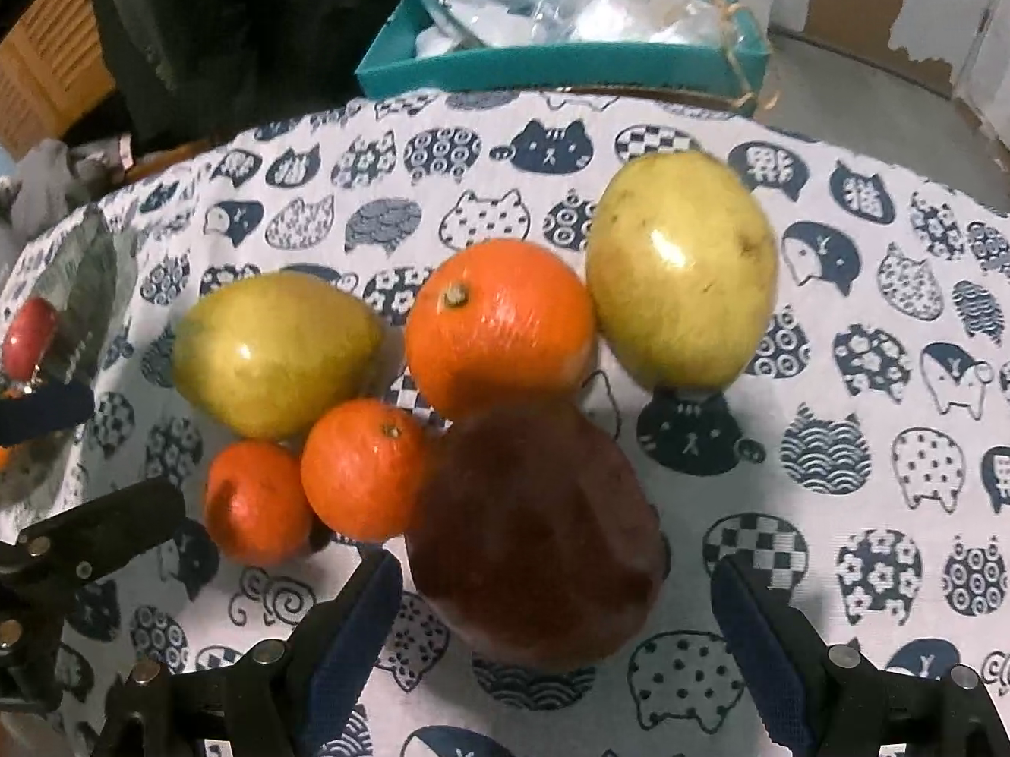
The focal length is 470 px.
Q: With the camera as the reference point, is the smooth dark-red rounded fruit at x=534, y=540 farther or closer than the cat-print cloth at x=913, y=455?
A: closer
Q: Across the image, toward the smooth dark-red rounded fruit at x=534, y=540, which way does the cat-print cloth at x=913, y=455 need to go? Left or right?
A: left
Q: Can you tell me if the smooth dark-red rounded fruit at x=534, y=540 is narrow enough for a gripper that opens to 3.3 centimeters? Reply YES or NO.
A: NO
